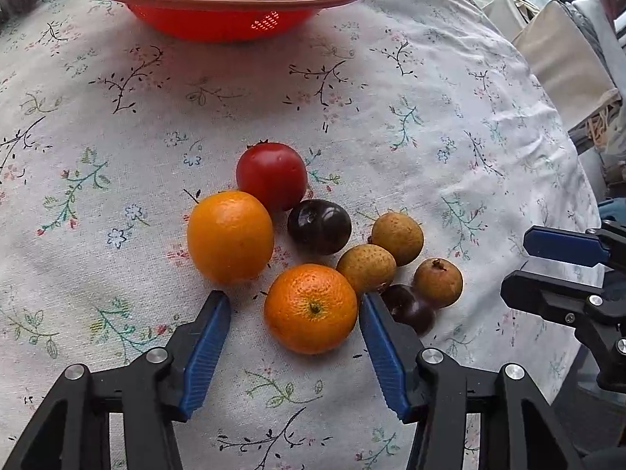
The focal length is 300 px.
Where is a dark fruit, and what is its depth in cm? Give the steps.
Location: (320, 226)
Edges: (291, 211), (348, 240)
Span in the image = √((348 − 291)² + (240 − 211)²) = 64 px
Actual span ≈ 2.8 cm
Depth = focal length × actual span ÷ span in the image = 300 × 2.8 ÷ 64 = 13.1 cm
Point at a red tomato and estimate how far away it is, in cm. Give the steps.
Location: (272, 172)
Edges: (244, 152), (302, 196)
Span in the image = √((302 − 244)² + (196 − 152)²) = 73 px
Actual span ≈ 3.2 cm
Depth = focal length × actual span ÷ span in the image = 300 × 3.2 ÷ 73 = 13.2 cm
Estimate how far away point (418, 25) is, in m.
0.232
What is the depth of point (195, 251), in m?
0.104
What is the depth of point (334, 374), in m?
0.126
